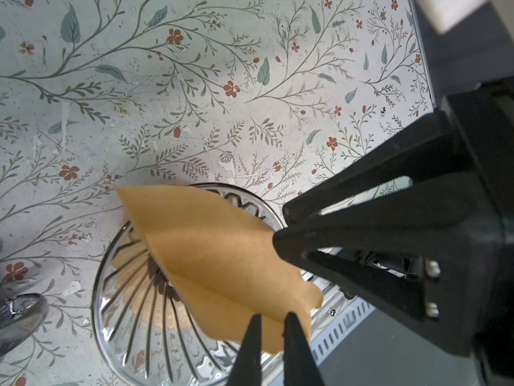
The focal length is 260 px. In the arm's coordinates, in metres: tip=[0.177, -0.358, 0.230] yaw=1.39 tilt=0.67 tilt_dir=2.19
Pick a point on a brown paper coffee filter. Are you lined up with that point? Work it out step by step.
Brown paper coffee filter: at (209, 244)
Where the gripper would land if lowered straight down: (174, 230)
Gap right in the picture ≈ -0.011 m (as if seen from straight overhead; perspective puts the point's pixel right of the landing spot)
Gap up in the picture ≈ 0.023 m (as if seen from straight overhead; perspective puts the point's pixel below the landing spot)
Picture right, in the arm's axes = (cos(yaw), sin(yaw)) = (cos(1.39), sin(1.39)) = (0.180, 0.984)
Picture up, in the arm's axes = (-sin(yaw), cos(yaw)) = (-0.984, 0.180)
Move = gap right × picture right + gap up × picture up = -0.011 × (0.180, 0.984) + 0.023 × (-0.984, 0.180) = (-0.025, -0.007) m
Goal = tip + move = (0.177, -0.358) + (-0.025, -0.007) = (0.152, -0.365) m
Length of the move = √((-0.025)² + (-0.007)²) = 0.026 m
Lined up (within 0.02 m)? 0.026 ≥ 0.02, so no
